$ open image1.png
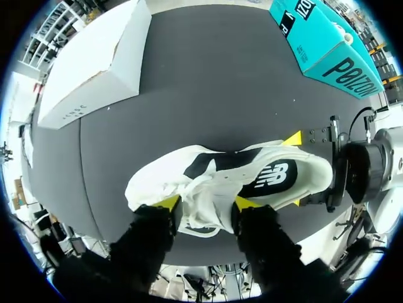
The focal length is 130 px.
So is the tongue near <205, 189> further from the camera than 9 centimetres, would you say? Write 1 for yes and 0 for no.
1
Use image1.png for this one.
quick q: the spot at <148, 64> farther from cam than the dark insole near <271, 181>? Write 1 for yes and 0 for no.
1
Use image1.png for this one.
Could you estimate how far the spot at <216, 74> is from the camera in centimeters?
21.8 centimetres
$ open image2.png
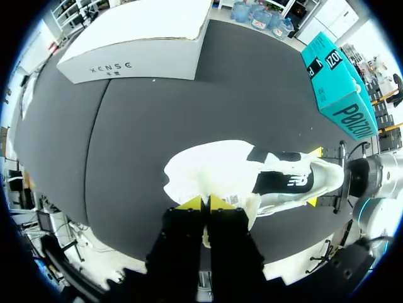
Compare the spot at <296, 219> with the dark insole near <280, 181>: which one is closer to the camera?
The dark insole near <280, 181>
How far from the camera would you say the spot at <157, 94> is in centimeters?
22.8 centimetres
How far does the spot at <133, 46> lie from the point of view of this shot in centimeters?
14.3 centimetres
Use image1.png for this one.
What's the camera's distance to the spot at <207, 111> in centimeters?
21.9 centimetres
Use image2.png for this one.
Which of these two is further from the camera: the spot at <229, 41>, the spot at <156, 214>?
The spot at <229, 41>
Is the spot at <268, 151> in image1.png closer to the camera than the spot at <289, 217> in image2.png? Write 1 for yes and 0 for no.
1
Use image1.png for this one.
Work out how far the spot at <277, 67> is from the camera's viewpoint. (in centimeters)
21.4 centimetres
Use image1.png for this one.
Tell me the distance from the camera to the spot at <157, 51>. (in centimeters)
22.2 centimetres
